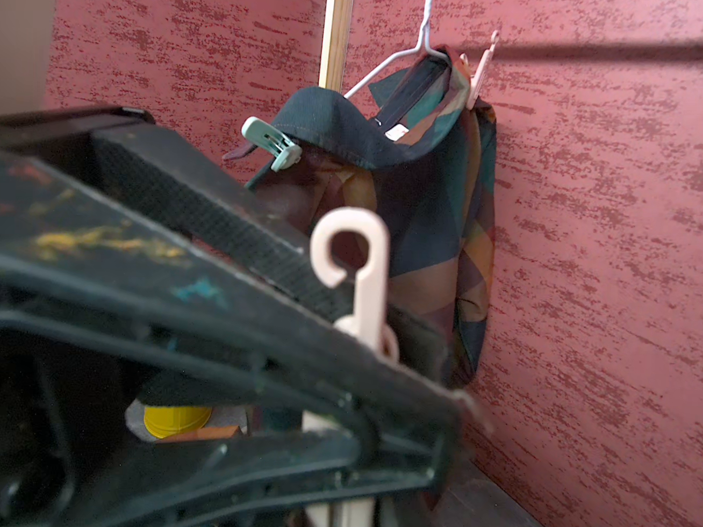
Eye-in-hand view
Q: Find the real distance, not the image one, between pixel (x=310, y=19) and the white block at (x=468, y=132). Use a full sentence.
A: I can't tell, because I don't see any white block.
